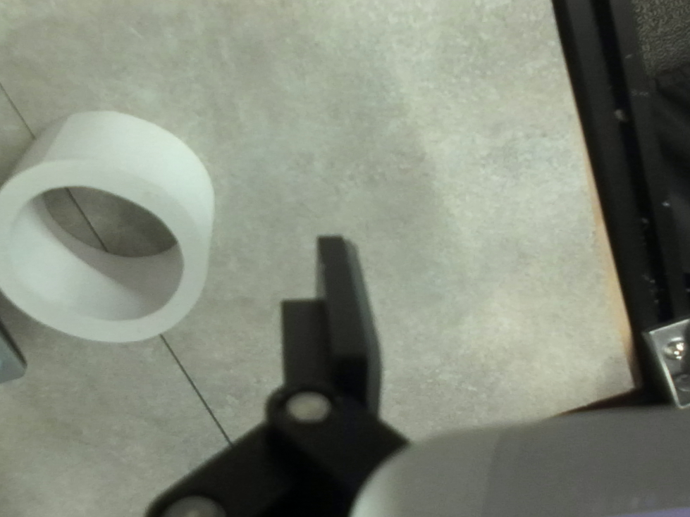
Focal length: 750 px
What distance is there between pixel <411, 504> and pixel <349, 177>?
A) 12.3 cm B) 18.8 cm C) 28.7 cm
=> B) 18.8 cm
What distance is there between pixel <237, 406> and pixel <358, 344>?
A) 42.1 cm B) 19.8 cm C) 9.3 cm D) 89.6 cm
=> B) 19.8 cm
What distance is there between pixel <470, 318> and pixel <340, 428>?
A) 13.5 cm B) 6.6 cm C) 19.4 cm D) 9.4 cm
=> C) 19.4 cm
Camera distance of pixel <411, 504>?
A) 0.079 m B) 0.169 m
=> A) 0.079 m
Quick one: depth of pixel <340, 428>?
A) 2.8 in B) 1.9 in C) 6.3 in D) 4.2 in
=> D) 4.2 in
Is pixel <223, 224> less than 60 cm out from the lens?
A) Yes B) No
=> A) Yes
